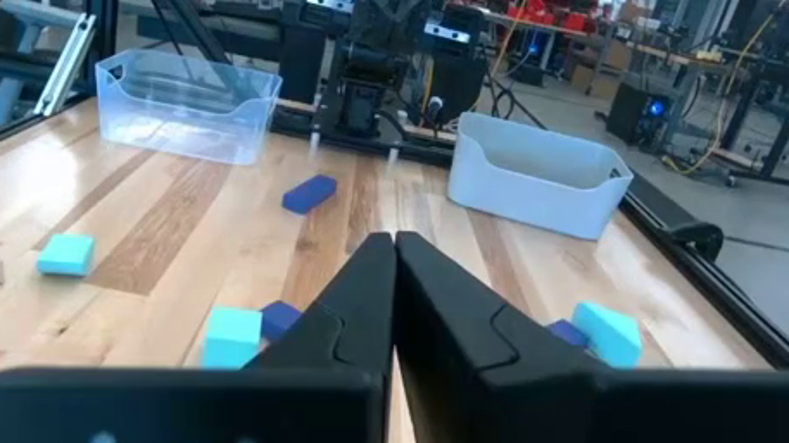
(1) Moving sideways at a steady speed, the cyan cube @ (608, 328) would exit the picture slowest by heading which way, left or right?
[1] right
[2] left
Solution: [2] left
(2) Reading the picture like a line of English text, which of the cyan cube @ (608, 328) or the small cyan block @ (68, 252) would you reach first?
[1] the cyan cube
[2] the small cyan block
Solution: [2] the small cyan block
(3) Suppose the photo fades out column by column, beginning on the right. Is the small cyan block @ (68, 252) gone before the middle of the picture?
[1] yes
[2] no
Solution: [2] no
